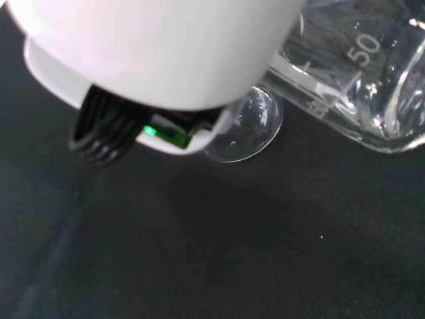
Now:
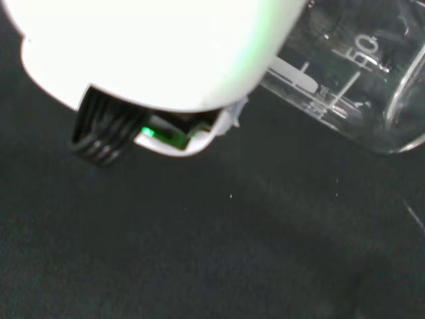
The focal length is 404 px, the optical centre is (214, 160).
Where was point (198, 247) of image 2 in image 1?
[290, 303]
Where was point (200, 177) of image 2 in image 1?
[285, 222]
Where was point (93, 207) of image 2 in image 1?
[177, 264]
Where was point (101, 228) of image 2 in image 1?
[185, 286]
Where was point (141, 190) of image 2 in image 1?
[222, 242]
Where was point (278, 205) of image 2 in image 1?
[383, 246]
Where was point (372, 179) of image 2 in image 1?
out of view
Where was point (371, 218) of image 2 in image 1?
out of view
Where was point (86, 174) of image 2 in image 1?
[170, 230]
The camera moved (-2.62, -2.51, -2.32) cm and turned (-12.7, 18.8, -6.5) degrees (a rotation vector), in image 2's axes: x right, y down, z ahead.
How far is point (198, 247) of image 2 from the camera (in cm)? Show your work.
Same point in image 1: (290, 303)
Lens distortion: small
Without the rotation = (290, 303) rotated by (12.7, -18.8, 6.5) degrees = (145, 207)
Shift in x = 145 - 198 = -53 px
Pixels from centre = 145 - 214 = -69 px
Depth = (focal length * move right - pixels from centre * move ahead) / shift = (404 * (-2.62) - (-69) * (-2.32)) / (-53) = (-1058.48 - 160.08) / (-53) = -1218.56 / (-53) = 23.0 cm
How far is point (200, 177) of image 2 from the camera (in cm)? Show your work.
Same point in image 1: (285, 222)
Lens distortion: small
Without the rotation = (285, 222) rotated by (12.7, -18.8, 6.5) degrees = (149, 131)
Shift in x = 149 - 200 = -51 px
Pixels from centre = 149 - 214 = -65 px
Depth = (focal length * move right - pixels from centre * move ahead) / shift = (404 * (-2.62) - (-65) * (-2.32)) / (-51) = (-1058.48 - 150.8) / (-51) = -1209.28 / (-51) = 23.7 cm
